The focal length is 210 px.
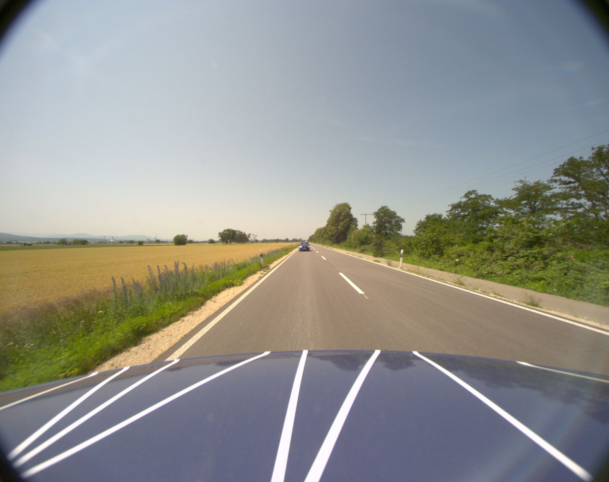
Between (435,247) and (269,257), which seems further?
(269,257)

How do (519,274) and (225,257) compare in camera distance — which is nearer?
(519,274)

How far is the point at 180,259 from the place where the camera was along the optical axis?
90.8ft

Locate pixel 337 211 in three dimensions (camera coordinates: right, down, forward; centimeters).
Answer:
(1146, -1143, 7685)

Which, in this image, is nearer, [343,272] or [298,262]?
[343,272]

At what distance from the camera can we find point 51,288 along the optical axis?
10.7 meters

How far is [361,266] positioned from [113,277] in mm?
16388

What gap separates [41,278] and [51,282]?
2830mm

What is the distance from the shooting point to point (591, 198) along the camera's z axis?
24.8 metres

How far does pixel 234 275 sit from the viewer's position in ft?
35.4

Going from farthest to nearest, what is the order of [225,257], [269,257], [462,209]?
1. [462,209]
2. [225,257]
3. [269,257]

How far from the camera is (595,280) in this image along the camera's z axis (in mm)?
7412

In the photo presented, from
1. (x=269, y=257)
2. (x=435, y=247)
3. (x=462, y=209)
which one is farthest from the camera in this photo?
(x=462, y=209)

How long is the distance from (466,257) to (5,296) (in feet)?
82.6

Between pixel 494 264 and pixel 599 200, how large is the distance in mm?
28679

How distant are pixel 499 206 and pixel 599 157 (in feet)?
44.3

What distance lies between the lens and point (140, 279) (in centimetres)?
1306

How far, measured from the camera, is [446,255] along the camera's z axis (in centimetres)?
1652

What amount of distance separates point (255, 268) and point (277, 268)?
1506 mm

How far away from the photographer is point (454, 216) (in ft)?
146

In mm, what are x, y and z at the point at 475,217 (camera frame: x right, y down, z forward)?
(32481, -4933, 41004)

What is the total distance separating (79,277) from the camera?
14.2m

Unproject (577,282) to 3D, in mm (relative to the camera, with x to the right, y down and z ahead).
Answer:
(9193, 1314, 7233)
